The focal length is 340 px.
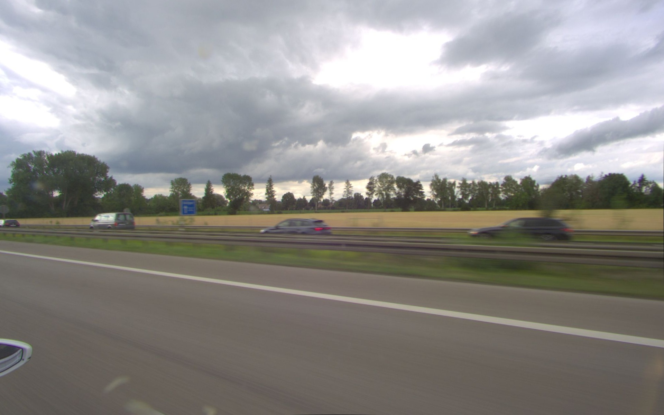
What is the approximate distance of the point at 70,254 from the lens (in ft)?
46.2

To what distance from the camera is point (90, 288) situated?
7.24 meters

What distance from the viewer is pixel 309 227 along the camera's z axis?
740 inches

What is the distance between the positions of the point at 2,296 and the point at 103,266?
156 inches

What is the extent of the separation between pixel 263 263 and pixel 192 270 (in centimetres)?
224

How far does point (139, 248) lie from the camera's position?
15.9 meters

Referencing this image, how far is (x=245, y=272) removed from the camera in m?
9.28

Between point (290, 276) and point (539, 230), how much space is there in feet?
47.2

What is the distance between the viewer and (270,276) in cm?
879

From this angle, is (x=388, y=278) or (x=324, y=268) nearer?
(x=388, y=278)

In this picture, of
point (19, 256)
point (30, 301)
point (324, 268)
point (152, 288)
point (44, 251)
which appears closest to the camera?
point (30, 301)

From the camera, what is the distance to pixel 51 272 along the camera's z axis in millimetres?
9385

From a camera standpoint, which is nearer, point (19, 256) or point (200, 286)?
point (200, 286)

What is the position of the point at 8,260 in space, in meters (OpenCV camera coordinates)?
(-11.63, 1.61, 12.19)

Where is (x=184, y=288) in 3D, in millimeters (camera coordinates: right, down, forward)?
(-3160, 1528, 7267)

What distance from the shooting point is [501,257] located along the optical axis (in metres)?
8.01

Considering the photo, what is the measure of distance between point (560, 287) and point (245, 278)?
703 cm

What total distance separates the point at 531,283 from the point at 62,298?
9.52 metres

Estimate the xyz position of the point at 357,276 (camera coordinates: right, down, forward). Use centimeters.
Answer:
(65, 154, 870)

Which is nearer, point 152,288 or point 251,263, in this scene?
point 152,288

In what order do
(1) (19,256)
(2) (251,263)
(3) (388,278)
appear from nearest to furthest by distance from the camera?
(3) (388,278), (2) (251,263), (1) (19,256)

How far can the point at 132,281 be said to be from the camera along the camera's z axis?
812cm

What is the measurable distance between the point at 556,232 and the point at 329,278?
47.0ft
